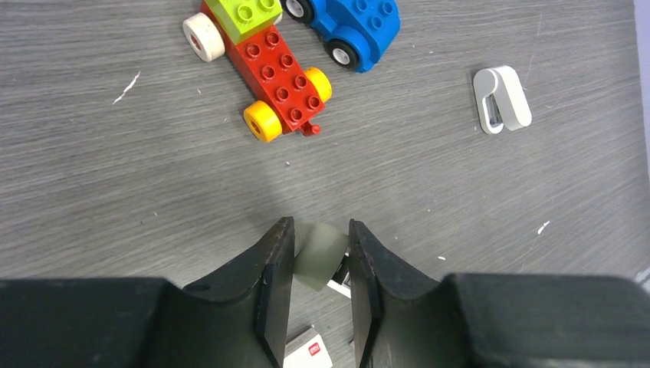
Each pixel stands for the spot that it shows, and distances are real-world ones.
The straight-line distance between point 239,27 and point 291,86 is 0.05 m.
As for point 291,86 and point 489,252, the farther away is point 489,252.
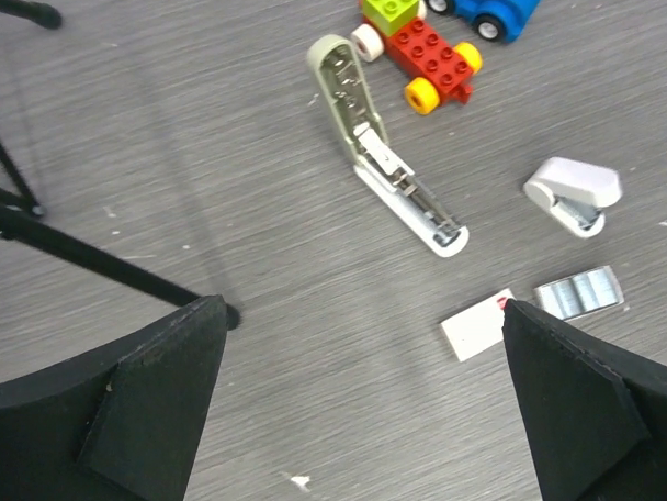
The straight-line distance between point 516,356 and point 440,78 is 0.27 m.
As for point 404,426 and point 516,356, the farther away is point 404,426.
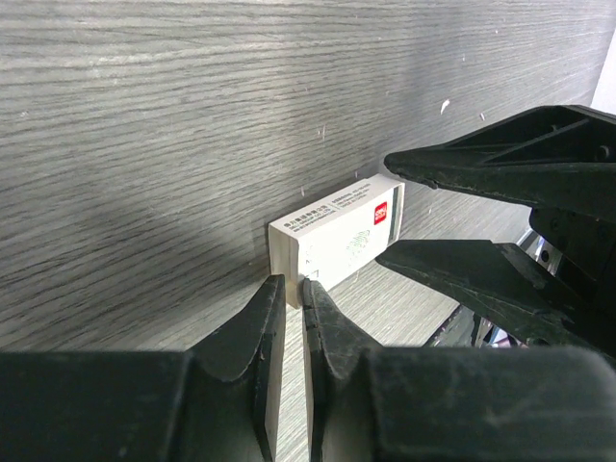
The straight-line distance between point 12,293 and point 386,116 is 0.15 m.
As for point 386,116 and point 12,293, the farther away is point 386,116.
